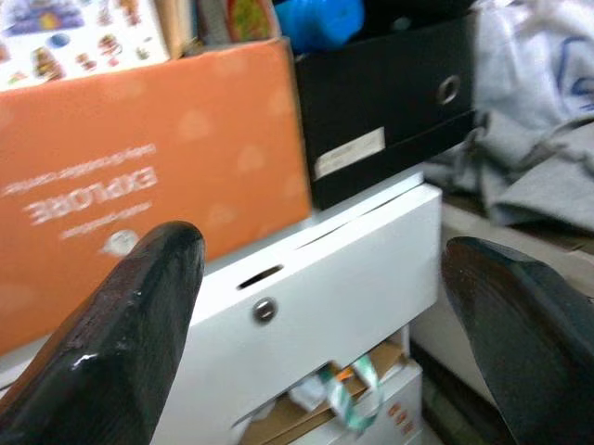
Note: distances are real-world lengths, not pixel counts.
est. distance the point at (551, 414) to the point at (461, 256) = 3.8 centimetres
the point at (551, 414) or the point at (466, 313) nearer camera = The point at (551, 414)
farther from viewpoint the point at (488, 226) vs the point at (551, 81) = The point at (551, 81)
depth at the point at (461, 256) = 9.3 centimetres
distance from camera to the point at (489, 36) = 40.3 centimetres
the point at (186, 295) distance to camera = 8.7 centimetres
